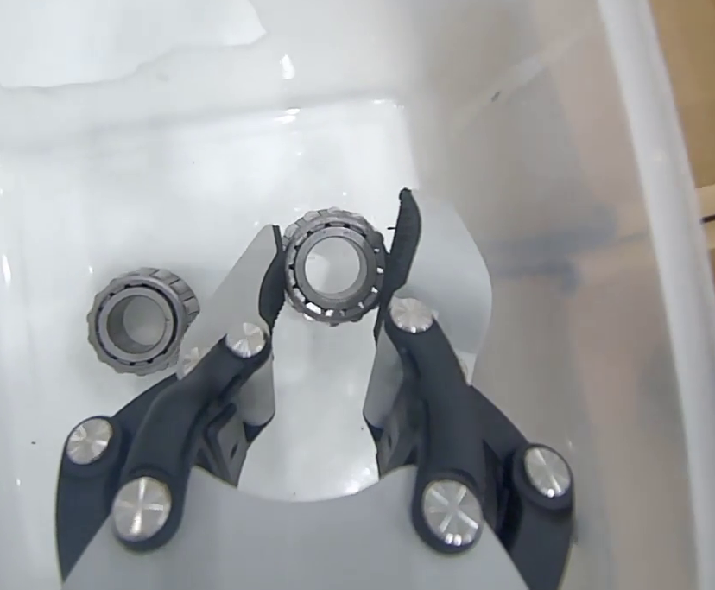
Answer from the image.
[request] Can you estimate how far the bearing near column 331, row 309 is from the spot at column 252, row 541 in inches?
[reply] 2.5
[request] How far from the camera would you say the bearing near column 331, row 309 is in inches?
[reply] 4.6
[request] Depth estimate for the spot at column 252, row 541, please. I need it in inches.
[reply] 2.4
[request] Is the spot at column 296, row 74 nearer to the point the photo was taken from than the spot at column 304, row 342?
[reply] yes
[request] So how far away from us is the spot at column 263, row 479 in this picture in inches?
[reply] 6.5
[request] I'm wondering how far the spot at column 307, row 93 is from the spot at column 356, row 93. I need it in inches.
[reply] 0.8
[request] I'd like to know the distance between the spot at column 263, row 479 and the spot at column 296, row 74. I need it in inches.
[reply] 6.0
